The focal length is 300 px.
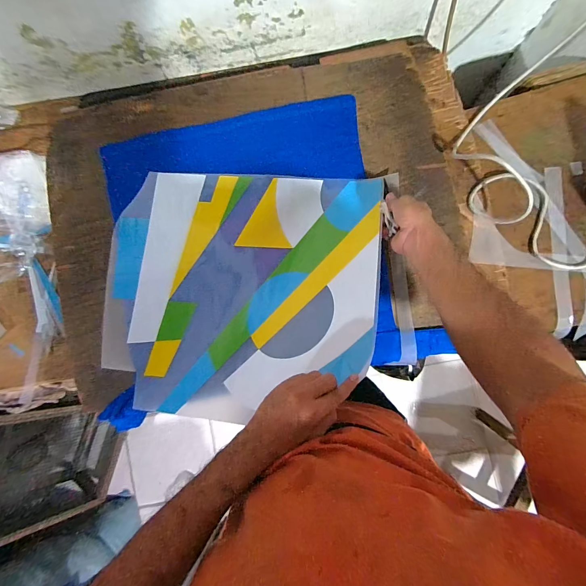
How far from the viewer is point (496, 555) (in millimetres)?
189

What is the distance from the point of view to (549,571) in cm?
17.5

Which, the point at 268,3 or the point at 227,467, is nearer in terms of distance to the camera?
the point at 227,467

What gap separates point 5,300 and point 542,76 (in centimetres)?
116.2

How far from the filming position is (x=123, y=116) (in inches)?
24.09

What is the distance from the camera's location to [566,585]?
6.56 inches

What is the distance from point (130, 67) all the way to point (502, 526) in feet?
2.928

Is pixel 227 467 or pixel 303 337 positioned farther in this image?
pixel 303 337

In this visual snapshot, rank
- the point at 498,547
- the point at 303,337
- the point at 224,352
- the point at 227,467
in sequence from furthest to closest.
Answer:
the point at 224,352 > the point at 303,337 > the point at 227,467 > the point at 498,547

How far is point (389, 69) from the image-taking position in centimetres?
58.9

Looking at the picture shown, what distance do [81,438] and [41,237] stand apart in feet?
3.782

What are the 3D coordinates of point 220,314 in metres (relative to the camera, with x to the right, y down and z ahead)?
(-0.138, 0.042, 0.568)

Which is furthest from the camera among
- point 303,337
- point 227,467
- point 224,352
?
point 224,352

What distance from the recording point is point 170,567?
29.8 cm

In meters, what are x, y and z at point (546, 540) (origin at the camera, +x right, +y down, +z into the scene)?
(0.159, 0.156, 0.188)

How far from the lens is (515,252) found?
1.854ft

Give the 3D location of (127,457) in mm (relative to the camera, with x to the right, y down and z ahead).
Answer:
(-763, 761, 1377)

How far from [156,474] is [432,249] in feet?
5.070

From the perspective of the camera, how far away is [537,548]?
185mm

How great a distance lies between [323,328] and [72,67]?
70.9 cm

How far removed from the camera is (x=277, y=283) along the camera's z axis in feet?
1.827

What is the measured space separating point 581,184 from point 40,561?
195.5 centimetres

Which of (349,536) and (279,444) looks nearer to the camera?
(349,536)
